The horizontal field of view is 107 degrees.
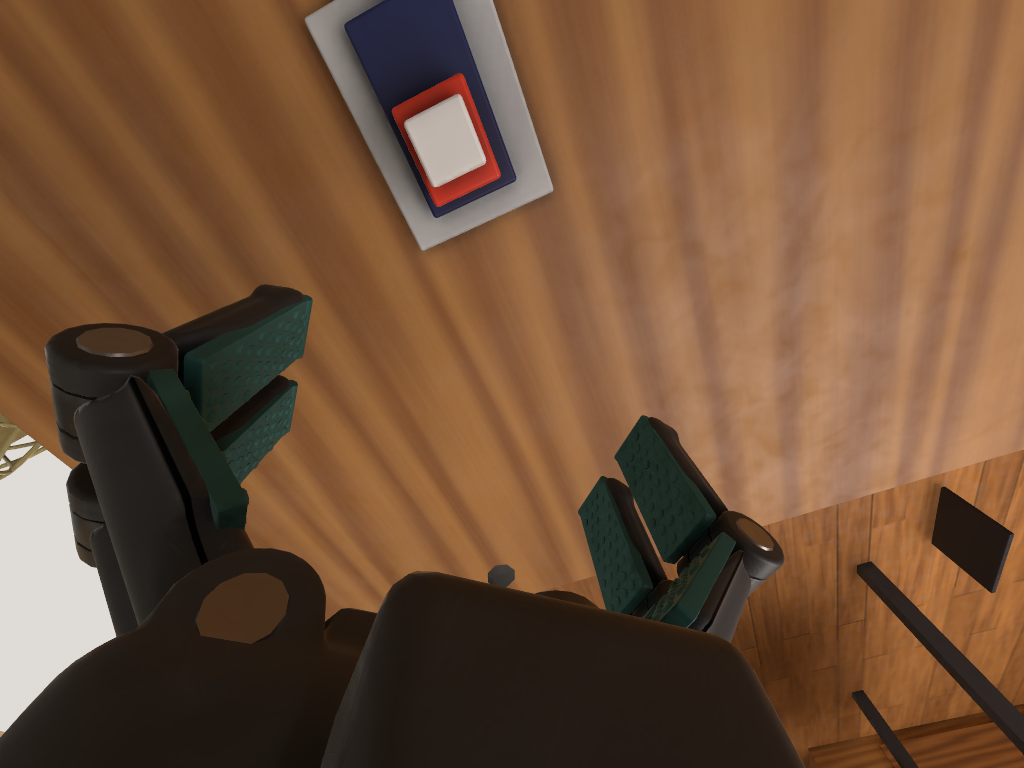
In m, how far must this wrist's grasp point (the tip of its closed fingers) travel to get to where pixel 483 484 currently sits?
0.226

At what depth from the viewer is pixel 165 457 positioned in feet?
0.174

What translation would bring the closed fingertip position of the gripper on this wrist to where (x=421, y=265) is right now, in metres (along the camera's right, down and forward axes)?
(-0.044, -0.092, 0.119)

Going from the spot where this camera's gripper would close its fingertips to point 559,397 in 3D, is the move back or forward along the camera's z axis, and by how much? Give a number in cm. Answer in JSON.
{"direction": "forward", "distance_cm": 17.1}

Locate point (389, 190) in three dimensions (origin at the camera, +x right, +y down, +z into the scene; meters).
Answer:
(-0.074, -0.117, 0.232)

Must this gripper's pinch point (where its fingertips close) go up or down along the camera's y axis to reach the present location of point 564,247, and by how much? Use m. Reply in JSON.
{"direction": "up", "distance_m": 0.103}

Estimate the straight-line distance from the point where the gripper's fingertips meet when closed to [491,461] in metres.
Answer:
0.207

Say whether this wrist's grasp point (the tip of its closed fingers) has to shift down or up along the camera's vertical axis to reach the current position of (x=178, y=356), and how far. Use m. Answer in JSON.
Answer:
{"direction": "up", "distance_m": 0.019}

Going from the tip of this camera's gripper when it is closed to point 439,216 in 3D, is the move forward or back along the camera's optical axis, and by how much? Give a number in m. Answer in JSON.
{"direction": "forward", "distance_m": 0.086}

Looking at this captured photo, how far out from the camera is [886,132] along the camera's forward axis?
0.228 meters

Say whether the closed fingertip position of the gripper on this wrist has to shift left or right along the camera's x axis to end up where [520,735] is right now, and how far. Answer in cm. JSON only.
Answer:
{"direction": "right", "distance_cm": 1.6}

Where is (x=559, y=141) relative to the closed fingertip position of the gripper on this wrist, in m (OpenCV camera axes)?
(0.043, -0.155, 0.089)

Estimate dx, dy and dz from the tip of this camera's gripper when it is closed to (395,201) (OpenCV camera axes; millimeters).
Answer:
(-56, -125, 100)

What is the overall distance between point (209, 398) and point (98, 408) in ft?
0.058

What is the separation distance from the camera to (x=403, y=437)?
318 millimetres

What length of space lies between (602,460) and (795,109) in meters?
0.268

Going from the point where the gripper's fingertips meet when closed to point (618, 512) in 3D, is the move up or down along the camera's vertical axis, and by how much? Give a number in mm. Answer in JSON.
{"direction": "down", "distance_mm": 31}

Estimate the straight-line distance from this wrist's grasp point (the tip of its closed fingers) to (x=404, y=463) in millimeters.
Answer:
219

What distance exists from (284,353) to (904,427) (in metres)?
0.469

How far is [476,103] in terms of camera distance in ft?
0.641
